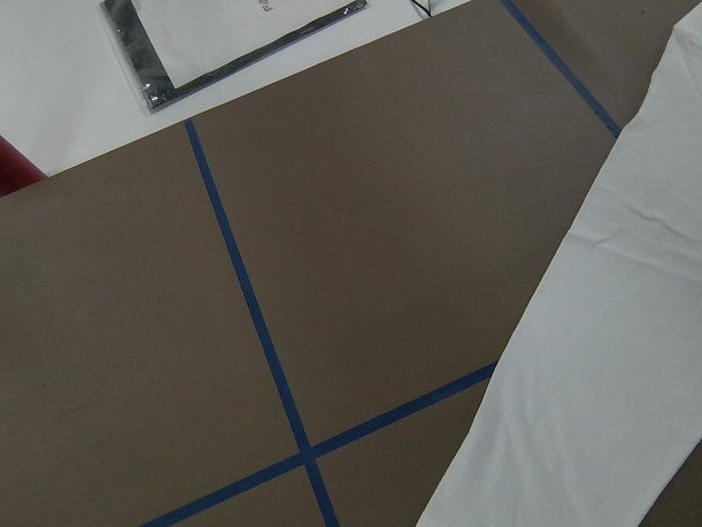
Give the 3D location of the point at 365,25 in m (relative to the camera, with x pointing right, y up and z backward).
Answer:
(0.022, 0.352, -0.790)

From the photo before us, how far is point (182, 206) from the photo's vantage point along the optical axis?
57.1cm

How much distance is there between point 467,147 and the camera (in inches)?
21.87

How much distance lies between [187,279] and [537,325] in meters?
0.335

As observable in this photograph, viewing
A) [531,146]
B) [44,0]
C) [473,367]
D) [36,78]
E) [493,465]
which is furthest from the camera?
[44,0]

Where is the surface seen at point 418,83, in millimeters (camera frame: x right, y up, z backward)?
(76, 202, -599)

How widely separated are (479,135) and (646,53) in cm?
20.7

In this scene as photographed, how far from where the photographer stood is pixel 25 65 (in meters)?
0.850

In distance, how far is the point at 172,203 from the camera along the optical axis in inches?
22.60

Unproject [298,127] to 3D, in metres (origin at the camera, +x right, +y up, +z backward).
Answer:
(-0.059, 0.152, -0.596)

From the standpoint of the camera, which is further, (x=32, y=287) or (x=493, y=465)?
(x=32, y=287)

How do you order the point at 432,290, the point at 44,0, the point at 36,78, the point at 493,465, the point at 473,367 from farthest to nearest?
the point at 44,0
the point at 36,78
the point at 432,290
the point at 473,367
the point at 493,465

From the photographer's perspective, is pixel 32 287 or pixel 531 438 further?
pixel 32 287

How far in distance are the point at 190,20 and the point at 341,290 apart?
58.0 cm

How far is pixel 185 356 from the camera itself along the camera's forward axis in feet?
1.640

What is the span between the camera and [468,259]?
0.503m

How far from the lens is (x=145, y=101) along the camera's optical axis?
2.569ft

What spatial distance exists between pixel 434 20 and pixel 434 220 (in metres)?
0.271

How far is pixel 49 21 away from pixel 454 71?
0.704 metres

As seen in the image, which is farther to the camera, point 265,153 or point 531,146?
point 265,153

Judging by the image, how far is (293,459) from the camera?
449 mm

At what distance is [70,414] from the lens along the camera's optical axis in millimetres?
490

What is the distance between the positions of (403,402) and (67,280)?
36.5 centimetres
